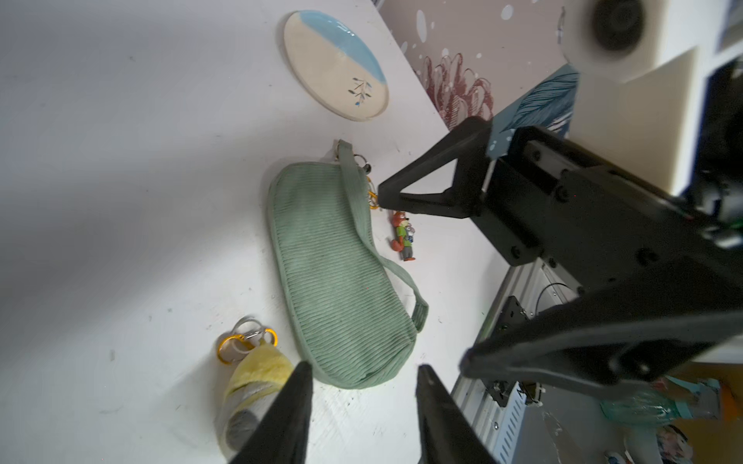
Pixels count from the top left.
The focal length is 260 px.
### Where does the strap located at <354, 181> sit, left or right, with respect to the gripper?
Left

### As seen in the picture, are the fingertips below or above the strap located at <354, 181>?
Below

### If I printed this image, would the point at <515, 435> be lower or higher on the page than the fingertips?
Lower

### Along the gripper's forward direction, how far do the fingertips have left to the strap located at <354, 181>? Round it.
27 cm

